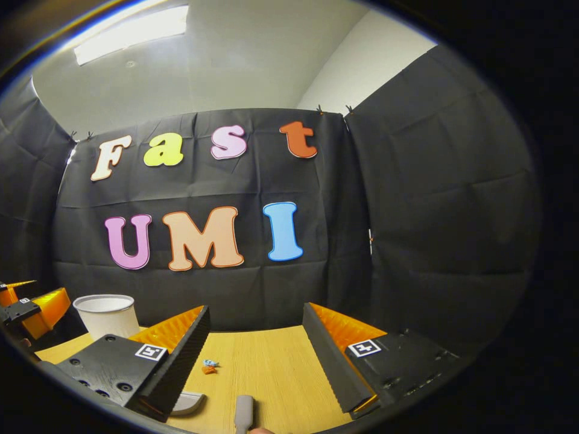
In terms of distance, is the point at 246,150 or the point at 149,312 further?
the point at 246,150

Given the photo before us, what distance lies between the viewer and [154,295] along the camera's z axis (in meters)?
0.75

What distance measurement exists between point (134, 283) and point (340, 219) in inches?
48.58

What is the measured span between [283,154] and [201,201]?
583 millimetres

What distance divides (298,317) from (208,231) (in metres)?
0.71

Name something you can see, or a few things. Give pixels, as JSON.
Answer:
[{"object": "desk", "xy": [266, 367]}, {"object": "trash scraps", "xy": [210, 369]}, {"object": "bin", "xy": [107, 314]}, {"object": "grey broom handle", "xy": [243, 415]}]

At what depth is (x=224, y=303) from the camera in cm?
83.8

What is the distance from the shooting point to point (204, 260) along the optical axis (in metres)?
0.87

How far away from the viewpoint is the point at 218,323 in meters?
0.80

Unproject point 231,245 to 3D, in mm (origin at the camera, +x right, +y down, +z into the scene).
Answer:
(-286, 164, 928)

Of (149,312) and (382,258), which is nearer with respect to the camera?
(149,312)

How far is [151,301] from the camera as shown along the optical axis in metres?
0.73

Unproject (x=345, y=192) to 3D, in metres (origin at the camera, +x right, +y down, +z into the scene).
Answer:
(0.352, -0.169, 1.155)

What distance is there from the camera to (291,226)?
102.9 centimetres

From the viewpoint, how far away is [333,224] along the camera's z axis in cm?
108.5

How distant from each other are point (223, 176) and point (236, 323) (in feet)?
2.98

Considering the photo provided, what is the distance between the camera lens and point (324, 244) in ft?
3.42
